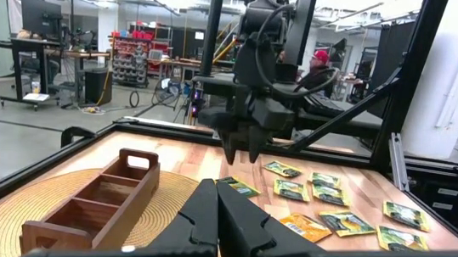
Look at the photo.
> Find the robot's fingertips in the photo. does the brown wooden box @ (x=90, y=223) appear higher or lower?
lower
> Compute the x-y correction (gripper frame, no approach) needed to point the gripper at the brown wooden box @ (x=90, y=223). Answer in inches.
5.8 in left / 6.5 in down
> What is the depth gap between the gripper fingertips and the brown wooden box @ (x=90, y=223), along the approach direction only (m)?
approximately 0.207 m
